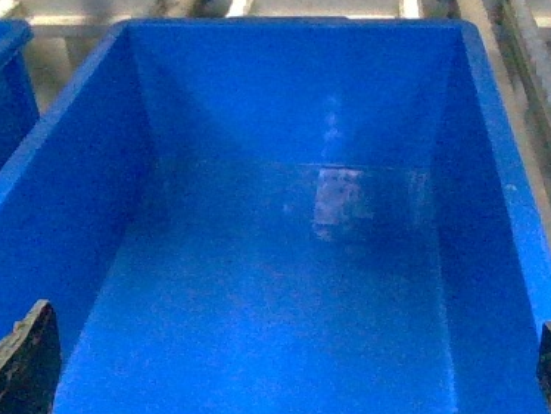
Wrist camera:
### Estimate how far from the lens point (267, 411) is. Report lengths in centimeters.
45.9 cm

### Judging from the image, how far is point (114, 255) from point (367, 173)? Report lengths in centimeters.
30.6 cm

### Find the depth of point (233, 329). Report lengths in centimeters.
52.0 cm

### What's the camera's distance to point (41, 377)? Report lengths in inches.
3.6 in

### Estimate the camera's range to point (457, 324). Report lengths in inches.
19.0 in

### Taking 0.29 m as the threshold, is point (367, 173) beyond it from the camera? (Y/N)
Y

